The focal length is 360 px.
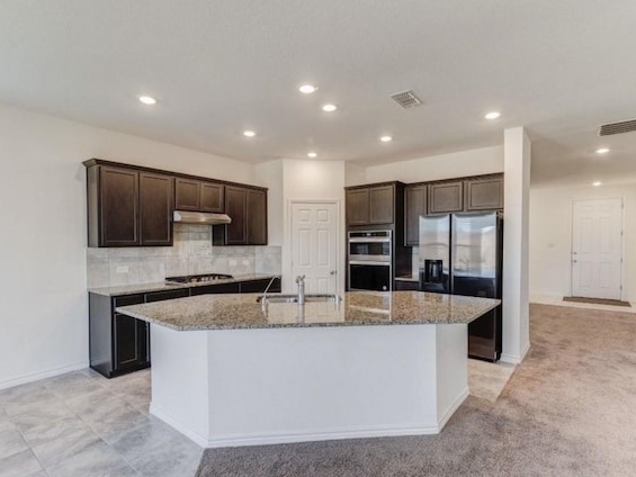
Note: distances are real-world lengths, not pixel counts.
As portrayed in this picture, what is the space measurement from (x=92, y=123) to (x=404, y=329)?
3815mm

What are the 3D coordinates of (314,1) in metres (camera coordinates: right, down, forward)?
(-0.02, -1.28, 1.95)

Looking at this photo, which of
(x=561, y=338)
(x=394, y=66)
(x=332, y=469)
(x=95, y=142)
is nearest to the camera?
(x=332, y=469)

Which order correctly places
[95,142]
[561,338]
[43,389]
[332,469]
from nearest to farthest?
[332,469] → [43,389] → [95,142] → [561,338]

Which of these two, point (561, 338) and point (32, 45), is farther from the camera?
point (561, 338)

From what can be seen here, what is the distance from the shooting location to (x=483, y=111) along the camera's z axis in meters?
3.55

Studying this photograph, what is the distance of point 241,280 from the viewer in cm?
484

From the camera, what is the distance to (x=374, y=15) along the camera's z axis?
2064mm

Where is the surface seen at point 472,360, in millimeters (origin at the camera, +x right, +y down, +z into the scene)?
(1767, 1400, 4146)

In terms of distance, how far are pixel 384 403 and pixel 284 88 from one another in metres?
2.58

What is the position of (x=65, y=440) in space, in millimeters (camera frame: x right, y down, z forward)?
(-1770, 1417, 2523)

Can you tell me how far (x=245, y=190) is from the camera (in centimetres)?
536

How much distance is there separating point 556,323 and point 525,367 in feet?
8.62

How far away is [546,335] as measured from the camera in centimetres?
523

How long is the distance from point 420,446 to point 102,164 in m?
3.88

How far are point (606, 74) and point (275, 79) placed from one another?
2534 millimetres

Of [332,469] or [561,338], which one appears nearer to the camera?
[332,469]

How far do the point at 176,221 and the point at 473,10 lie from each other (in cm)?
366

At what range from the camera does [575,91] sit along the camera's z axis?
3.06 m

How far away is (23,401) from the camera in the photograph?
3.13 meters

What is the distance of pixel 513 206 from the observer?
4.06 m

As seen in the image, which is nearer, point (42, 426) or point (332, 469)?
point (332, 469)

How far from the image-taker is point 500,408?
2965mm
